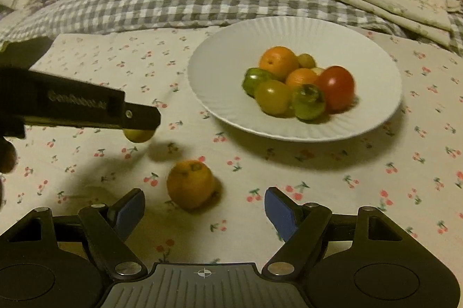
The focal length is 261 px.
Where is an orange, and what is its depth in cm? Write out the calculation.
Pixel: (191, 185)
Edges: (173, 166), (208, 202)
Span in the image = √((208 - 173)² + (202 - 166)²) = 50 px
True span ≈ 3.6 cm
Distance from the camera = focal length × true span / span in the image = 261 × 3.6 / 50 = 18.8 cm
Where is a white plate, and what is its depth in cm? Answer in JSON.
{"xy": [372, 52], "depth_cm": 23.4}
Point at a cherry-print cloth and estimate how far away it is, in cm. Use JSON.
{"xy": [379, 178], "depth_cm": 17.1}
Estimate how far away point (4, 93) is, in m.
0.085
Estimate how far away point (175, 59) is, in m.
0.348
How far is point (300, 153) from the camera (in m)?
0.203
